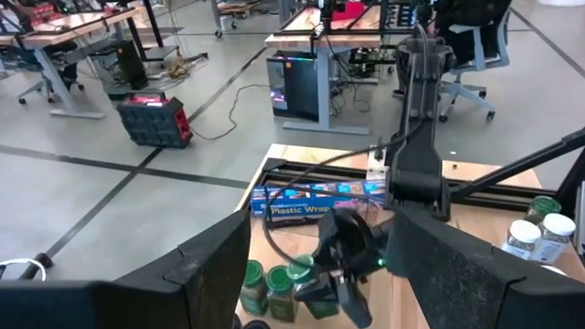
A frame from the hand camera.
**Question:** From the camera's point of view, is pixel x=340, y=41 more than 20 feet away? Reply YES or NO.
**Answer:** NO.

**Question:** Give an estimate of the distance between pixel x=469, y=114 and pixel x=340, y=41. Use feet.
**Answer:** The distance from pixel x=469, y=114 to pixel x=340, y=41 is 4.6 feet.

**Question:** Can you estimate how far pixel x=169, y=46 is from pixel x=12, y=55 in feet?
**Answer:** The Euclidean distance from pixel x=12, y=55 to pixel x=169, y=46 measures 7.1 feet.

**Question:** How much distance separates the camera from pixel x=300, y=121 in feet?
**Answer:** The depth of pixel x=300, y=121 is 9.2 feet.

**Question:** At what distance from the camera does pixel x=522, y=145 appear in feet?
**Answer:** The range from the camera to pixel x=522, y=145 is 7.4 feet.

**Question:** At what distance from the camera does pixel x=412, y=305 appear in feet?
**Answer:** Pixel x=412, y=305 lies at roughly 1.9 feet from the camera.

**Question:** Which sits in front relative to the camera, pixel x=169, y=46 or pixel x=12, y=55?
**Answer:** Of pixel x=169, y=46 and pixel x=12, y=55, the shallower in depth is pixel x=12, y=55.

